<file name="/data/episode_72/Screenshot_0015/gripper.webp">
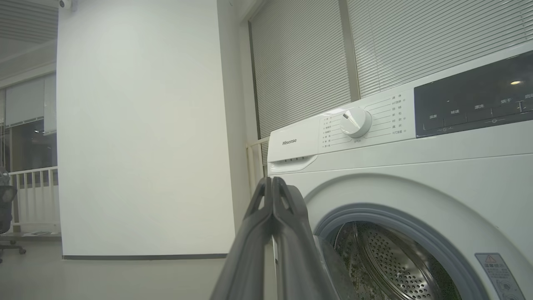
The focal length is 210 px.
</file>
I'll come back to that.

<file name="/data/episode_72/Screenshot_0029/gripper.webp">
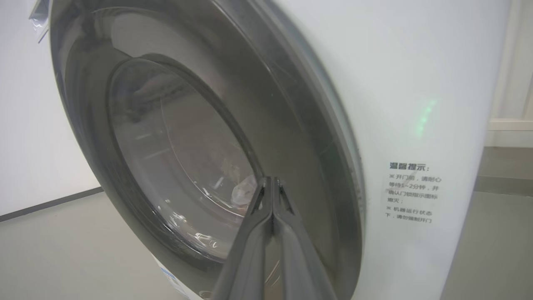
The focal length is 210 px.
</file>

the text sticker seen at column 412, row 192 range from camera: 0.4 ft
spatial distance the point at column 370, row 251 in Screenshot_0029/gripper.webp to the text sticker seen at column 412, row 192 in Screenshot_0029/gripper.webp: 0.2 ft
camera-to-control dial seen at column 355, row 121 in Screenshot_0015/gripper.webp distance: 1.2 ft
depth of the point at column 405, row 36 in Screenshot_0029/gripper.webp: 0.3 ft
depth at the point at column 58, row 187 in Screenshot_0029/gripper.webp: 4.4 ft
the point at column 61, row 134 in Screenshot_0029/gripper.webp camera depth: 4.0 ft
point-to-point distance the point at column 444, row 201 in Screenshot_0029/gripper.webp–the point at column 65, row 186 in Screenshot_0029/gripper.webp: 6.3 ft
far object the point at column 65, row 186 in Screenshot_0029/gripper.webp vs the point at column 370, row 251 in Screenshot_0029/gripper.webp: the point at column 65, row 186 in Screenshot_0029/gripper.webp
